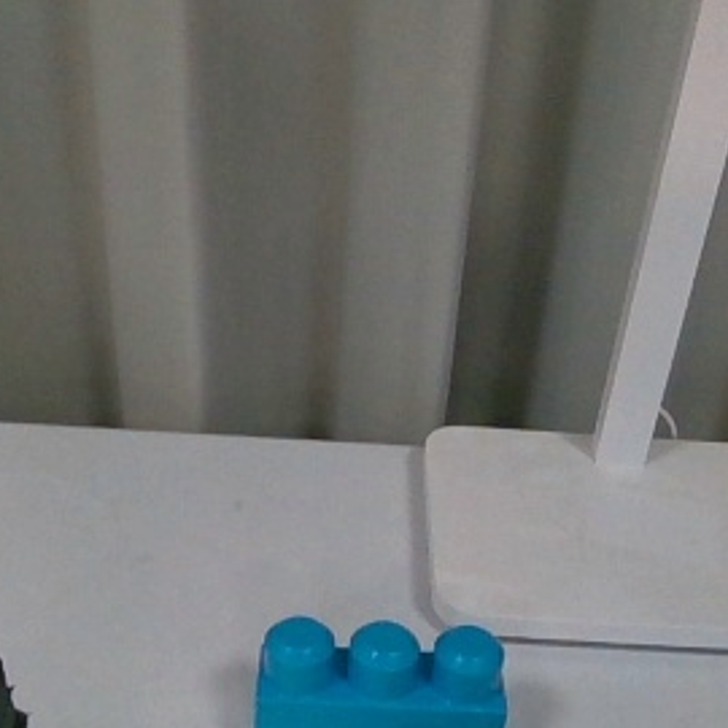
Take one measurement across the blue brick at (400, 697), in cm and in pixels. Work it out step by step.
Physical size ≈ 9.4 cm
Endpoints: (258, 691), (506, 703)
Size in the image = √((506 - 258)² + (703 - 691)²) = 248 px
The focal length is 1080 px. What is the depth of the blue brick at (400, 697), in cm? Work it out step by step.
Distance = focal length × physical size / size in the image = 1080 × 9.4 / 248 = 40.9 cm
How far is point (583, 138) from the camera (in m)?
0.599
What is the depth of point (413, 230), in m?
0.608
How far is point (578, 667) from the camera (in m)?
0.498
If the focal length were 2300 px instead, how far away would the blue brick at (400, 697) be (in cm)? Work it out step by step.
Distance = focal length × physical size / size in the image = 2300 × 9.4 / 248 = 87.2 cm
